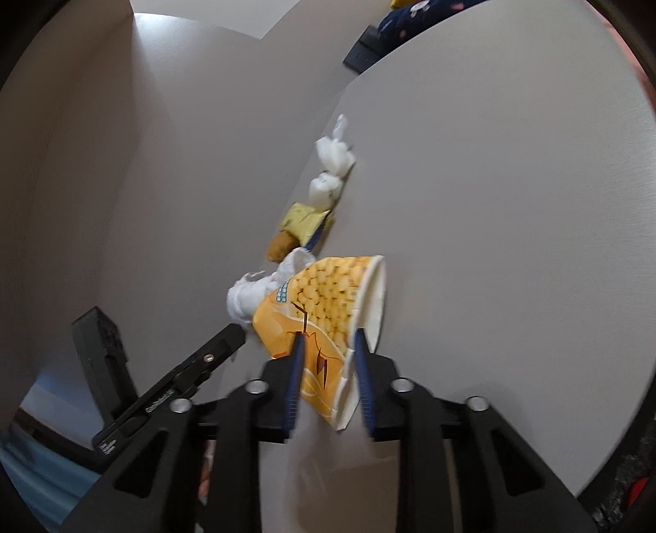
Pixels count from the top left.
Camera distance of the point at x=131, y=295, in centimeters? 38.4 centimeters
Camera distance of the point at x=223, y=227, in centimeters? 42.7 centimeters
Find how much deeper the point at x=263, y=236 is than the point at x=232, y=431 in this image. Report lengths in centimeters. 40.5 centimeters
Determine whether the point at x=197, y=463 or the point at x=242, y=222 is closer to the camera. the point at x=197, y=463
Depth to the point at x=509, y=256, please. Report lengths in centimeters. 8.5 centimeters
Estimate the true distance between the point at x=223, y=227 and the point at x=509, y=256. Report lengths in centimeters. 44.1 centimeters
